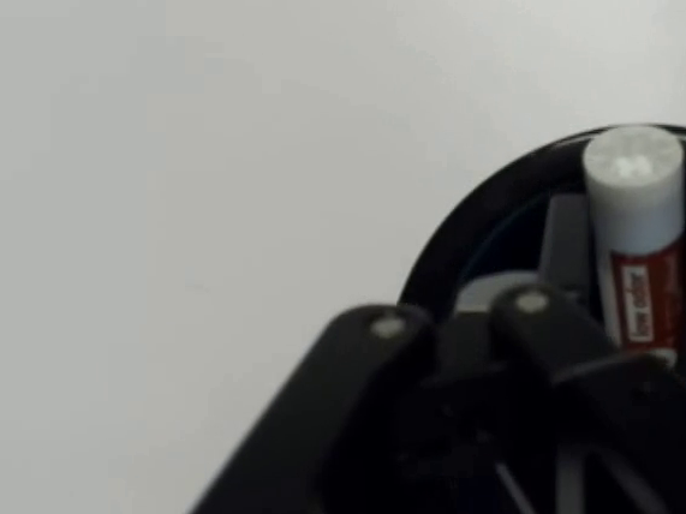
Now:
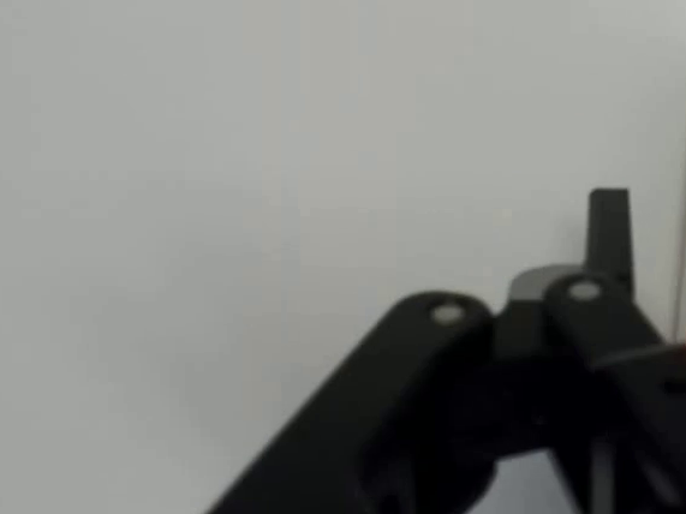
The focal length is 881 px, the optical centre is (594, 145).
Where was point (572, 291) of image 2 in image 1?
on the gripper
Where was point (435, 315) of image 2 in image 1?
on the gripper
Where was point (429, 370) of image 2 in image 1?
on the gripper
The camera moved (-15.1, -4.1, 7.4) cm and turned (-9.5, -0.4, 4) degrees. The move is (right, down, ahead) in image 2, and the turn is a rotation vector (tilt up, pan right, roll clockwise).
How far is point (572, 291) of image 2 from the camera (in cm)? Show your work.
Match in image 1: it moves with the camera, so can't triangulate
Estimated depth: about 12.4 cm
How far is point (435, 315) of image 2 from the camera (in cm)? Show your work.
Match in image 1: it moves with the camera, so can't triangulate
Estimated depth: about 11.6 cm
